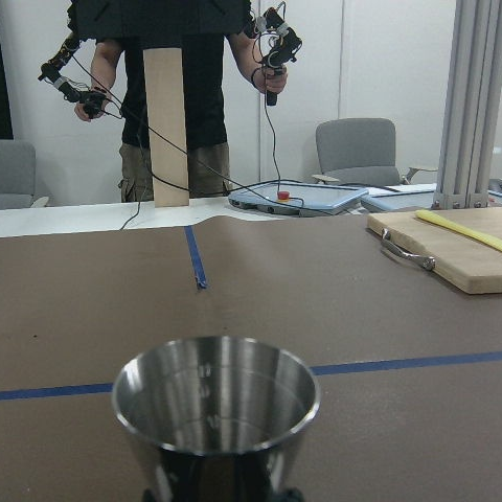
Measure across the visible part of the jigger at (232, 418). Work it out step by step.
True size ≈ 6.9 cm
Edge pixels: (117, 418), (313, 418)
Size in the image = 313 - 117 = 196 px
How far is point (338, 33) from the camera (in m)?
2.43
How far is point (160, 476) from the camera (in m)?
0.16
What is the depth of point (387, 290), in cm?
45.0
